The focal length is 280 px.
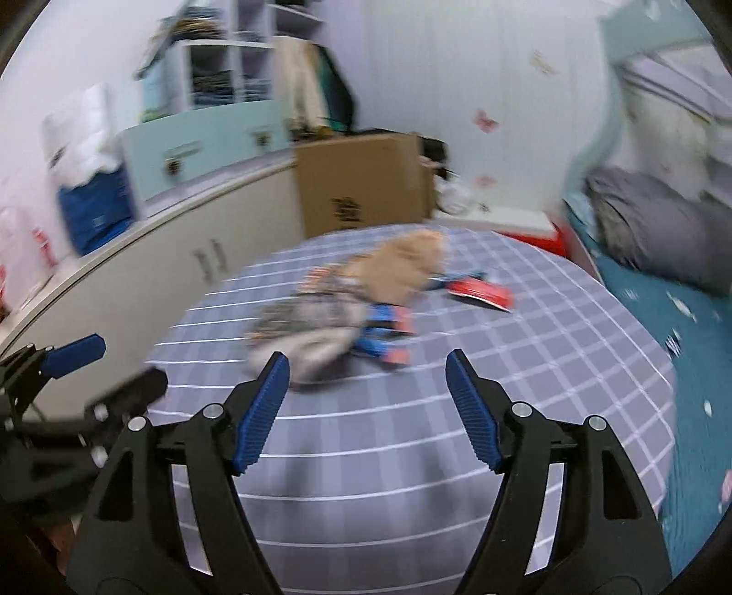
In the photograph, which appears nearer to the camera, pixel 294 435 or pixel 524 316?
pixel 294 435

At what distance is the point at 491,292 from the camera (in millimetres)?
274

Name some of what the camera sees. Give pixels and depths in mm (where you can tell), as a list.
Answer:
- wrappers (311,325)
- tan bag (398,270): 289 mm
- red packet (481,293): 274 mm
- grey pillow (664,229)

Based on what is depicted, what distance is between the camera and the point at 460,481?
133mm

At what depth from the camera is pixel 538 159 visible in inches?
48.04

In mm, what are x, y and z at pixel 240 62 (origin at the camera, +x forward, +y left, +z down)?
(788, 513, -880)

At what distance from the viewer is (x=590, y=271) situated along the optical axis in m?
0.855

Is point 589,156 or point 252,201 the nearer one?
point 252,201

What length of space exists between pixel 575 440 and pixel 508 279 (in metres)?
0.275

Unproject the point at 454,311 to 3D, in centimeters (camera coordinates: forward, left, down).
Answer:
(27.4, -8.7, 3.0)

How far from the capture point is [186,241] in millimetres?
691

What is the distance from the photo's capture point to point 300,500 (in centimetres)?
13.1

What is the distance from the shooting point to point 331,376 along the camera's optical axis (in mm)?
220

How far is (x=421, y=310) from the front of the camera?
0.922 ft

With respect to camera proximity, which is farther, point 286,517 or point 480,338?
point 480,338

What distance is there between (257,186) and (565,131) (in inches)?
59.71

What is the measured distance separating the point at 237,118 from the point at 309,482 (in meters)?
1.104

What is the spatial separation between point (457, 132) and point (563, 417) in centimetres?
153.5
